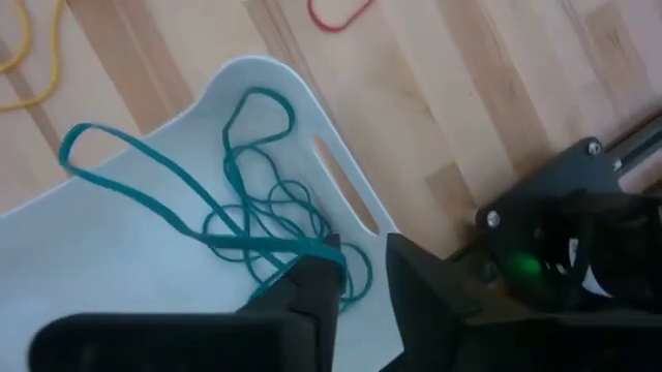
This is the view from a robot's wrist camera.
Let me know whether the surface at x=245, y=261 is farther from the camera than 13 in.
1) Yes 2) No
2
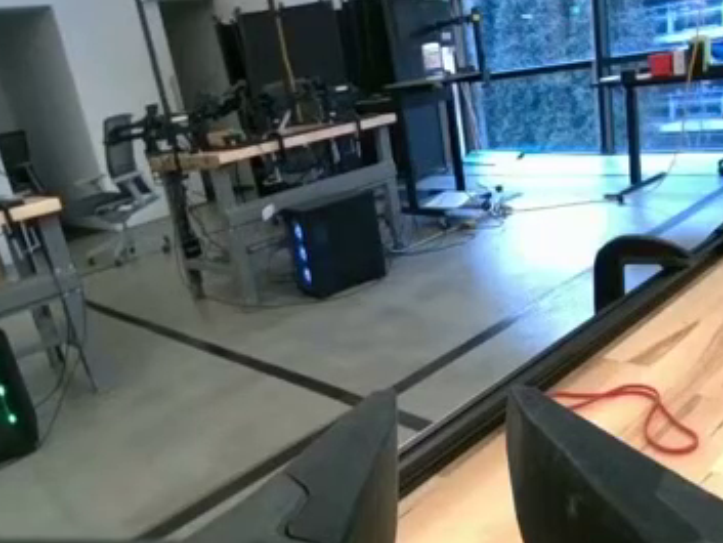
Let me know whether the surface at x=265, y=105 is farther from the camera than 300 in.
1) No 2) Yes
1
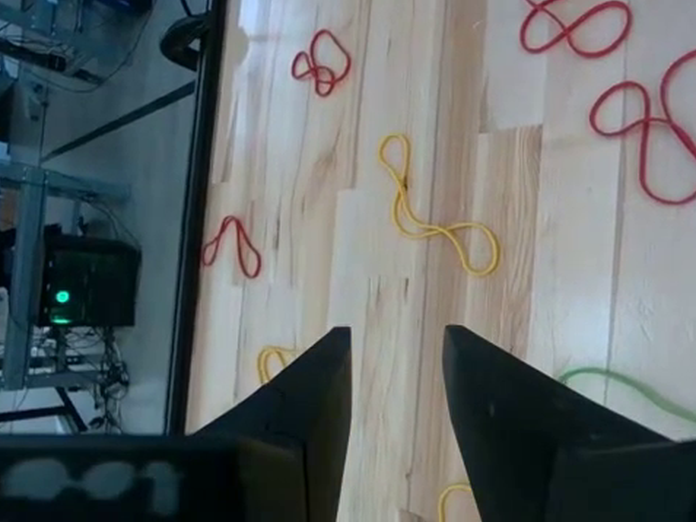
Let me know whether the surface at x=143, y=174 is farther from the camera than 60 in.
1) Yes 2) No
1
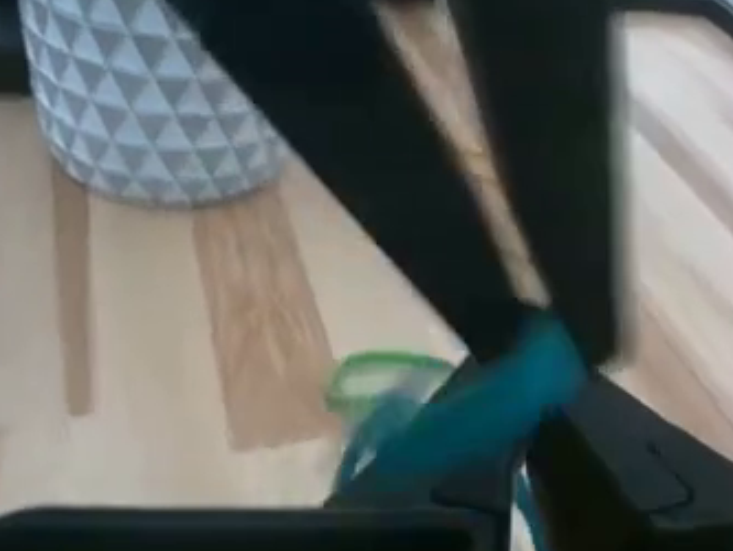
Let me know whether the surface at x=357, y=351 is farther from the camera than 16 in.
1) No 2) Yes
1
